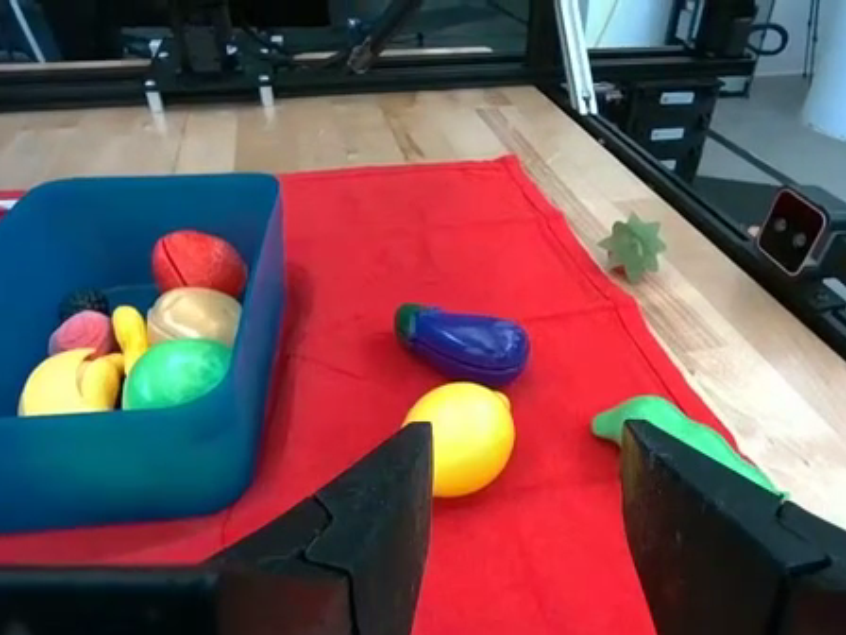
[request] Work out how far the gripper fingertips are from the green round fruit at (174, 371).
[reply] 180mm
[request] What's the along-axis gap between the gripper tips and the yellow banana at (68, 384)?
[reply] 133mm
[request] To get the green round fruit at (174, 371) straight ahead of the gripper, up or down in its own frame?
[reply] Down
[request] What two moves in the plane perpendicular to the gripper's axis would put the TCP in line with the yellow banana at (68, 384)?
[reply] Left by 178mm / down by 45mm
